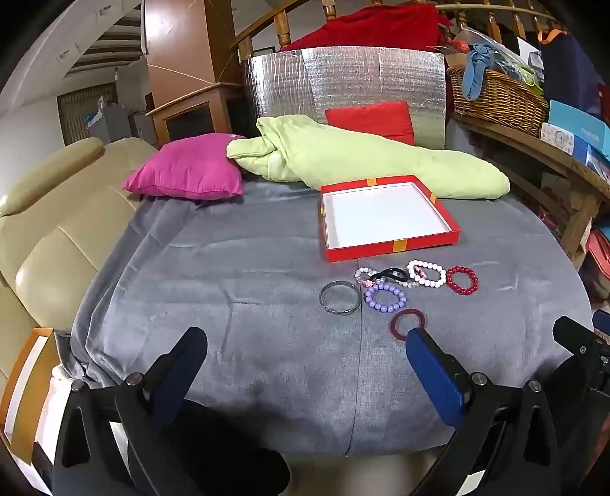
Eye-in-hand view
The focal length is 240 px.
Question: how far away is pixel column 165, row 188 from the camera in this shot
In mm, please. Return JSON.
Answer: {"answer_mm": 603}

Question: The red cushion at pixel column 372, row 120 or the green quilt at pixel column 362, row 160, farther from camera? Return JSON.
Answer: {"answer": "red cushion"}

Question: which one closer to camera, the pink cushion at pixel column 187, row 172 or the shallow red box at pixel column 393, row 250? Return JSON.
Answer: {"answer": "shallow red box"}

Question: Given pixel column 480, row 219 and pixel column 267, row 322, return the one closer to the camera. Return JSON.
Answer: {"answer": "pixel column 267, row 322"}

Question: What's the as-the-crow-flies distance from the green quilt at pixel column 362, row 160 to pixel column 170, row 160, in mm? Return JSON.
Answer: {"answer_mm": 569}

Question: How far does pixel column 332, row 420 lie from the point of view of this shot, in mm? Return JSON.
Answer: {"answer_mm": 241}

Question: Range to pixel column 319, row 166, in mm? Return JSON.
Answer: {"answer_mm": 586}

